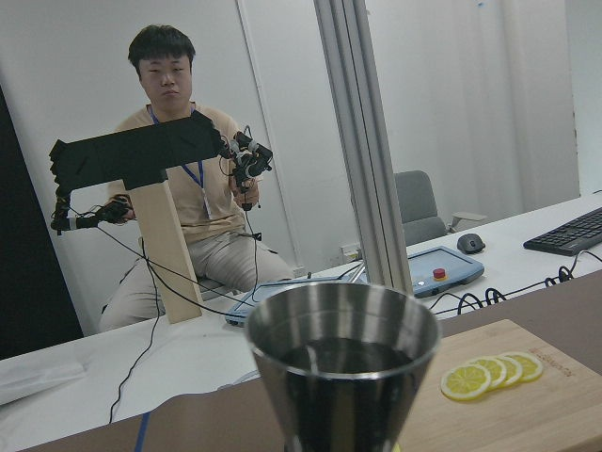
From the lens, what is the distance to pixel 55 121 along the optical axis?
7.415 ft

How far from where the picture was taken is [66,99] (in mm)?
2257

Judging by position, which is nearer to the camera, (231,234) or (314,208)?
(231,234)

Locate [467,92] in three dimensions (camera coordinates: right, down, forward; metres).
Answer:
(1.037, -0.845, 2.724)

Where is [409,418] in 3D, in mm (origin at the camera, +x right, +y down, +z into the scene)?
(120, 211, 485)

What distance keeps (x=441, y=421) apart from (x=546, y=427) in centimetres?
10.1

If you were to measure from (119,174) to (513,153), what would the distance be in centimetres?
218.9

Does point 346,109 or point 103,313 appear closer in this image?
point 346,109

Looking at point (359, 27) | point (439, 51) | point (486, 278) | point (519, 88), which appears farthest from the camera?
point (439, 51)

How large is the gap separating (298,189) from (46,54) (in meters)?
1.488

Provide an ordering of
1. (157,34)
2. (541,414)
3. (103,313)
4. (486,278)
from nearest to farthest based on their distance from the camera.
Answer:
(541,414) < (486,278) < (103,313) < (157,34)

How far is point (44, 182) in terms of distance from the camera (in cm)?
229.1

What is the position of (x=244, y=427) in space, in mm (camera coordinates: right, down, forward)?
(-74, 256, 561)

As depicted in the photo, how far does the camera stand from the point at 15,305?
2.236 metres

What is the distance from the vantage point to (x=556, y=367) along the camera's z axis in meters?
0.512

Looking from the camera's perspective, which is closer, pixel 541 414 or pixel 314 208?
pixel 541 414

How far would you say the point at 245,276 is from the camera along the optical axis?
4.915 ft

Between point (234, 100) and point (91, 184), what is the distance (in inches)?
56.87

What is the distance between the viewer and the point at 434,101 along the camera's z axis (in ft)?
8.882

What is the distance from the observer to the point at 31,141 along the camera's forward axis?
2.246 metres

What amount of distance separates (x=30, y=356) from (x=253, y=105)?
5.817ft

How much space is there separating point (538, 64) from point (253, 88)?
1503mm

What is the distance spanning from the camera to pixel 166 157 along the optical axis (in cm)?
115.9
